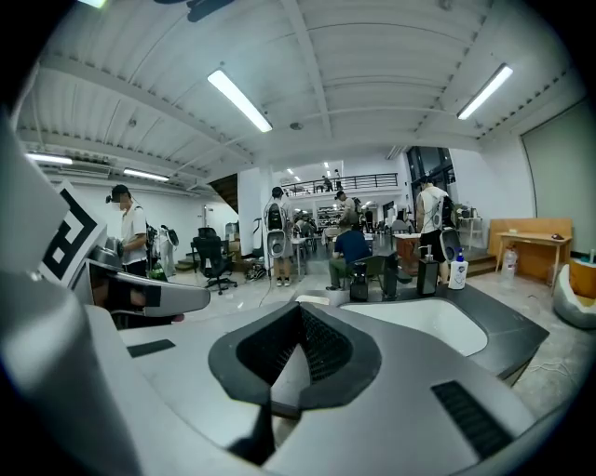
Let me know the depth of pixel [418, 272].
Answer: Looks like 18.1 in.
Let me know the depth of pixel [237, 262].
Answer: Looks like 130.7 in.
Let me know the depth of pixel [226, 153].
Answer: Looks like 112.8 in.
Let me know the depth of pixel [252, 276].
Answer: Looks like 109.1 in.
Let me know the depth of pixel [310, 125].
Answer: Looks like 85.9 in.
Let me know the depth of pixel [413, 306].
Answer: Looks like 15.0 in.
